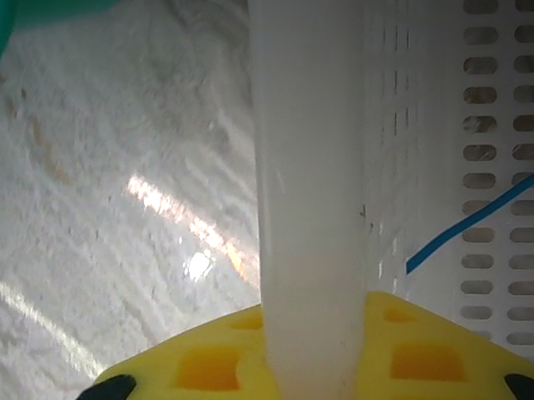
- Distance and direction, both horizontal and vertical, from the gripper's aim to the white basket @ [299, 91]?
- Left by 3 millimetres / up by 51 millimetres
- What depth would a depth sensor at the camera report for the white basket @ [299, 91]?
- 62 millimetres
